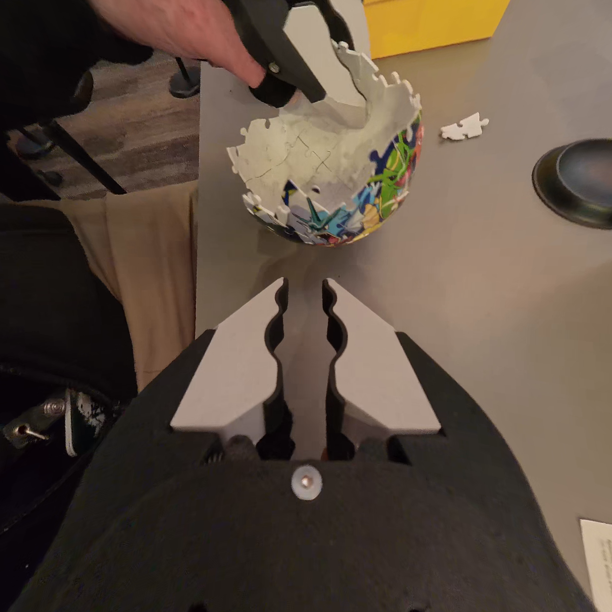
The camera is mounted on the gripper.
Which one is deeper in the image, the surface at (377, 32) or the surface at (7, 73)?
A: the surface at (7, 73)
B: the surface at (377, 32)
B
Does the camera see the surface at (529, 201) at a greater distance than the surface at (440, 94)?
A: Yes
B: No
B
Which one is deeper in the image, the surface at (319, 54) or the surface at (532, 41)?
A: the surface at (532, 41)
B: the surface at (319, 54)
A
